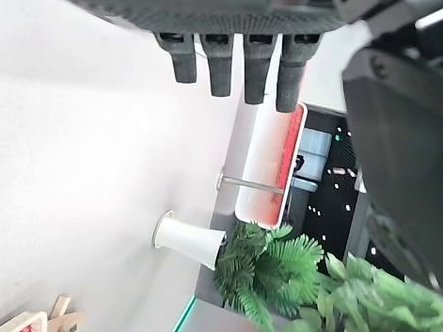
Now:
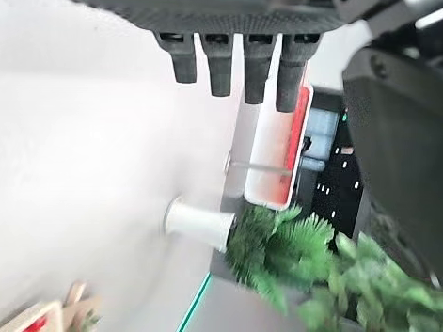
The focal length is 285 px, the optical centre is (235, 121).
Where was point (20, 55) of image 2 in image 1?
[29, 66]
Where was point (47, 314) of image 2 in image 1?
[32, 325]
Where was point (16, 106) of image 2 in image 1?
[21, 114]
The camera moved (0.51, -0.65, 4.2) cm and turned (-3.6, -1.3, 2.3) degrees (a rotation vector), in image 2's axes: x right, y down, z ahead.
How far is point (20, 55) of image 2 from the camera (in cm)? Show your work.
Same point in image 1: (29, 66)
Lens distortion: small
Without the rotation = (29, 66) rotated by (3.6, 1.3, -2.3) degrees = (34, 56)
Disparity in x = 34 - 20 = 14 px
Pixels from centre = 34 - 235 = -201 px
Depth = (focal length * move right - pixels from centre * move ahead) / disparity = (285 * 0.51 - (-201) * 4.2) / 14 = (145.35 - (-844.2)) / 14 = 989.55 / 14 = 70.7 cm
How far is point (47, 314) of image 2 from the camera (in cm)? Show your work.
Same point in image 1: (32, 325)
Lens distortion: small
Without the rotation = (32, 325) rotated by (3.6, 1.3, -2.3) degrees = (57, 304)
Disparity in x = 57 - 47 = 10 px
Pixels from centre = 57 - 235 = -178 px
Depth = (focal length * move right - pixels from centre * move ahead) / disparity = (285 * 0.51 - (-178) * 4.2) / 10 = (145.35 - (-747.6)) / 10 = 892.95 / 10 = 89.3 cm
